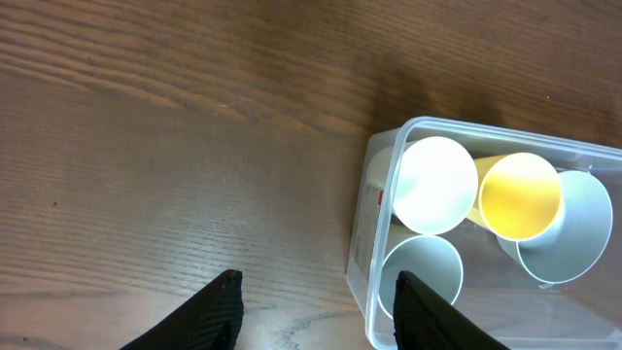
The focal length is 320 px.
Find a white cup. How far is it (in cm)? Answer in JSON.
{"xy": [556, 257], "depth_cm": 35.2}
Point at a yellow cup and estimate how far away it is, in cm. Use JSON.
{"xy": [517, 208], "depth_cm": 28.7}
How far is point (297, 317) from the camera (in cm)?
33.5
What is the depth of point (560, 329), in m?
0.405
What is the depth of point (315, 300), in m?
0.337
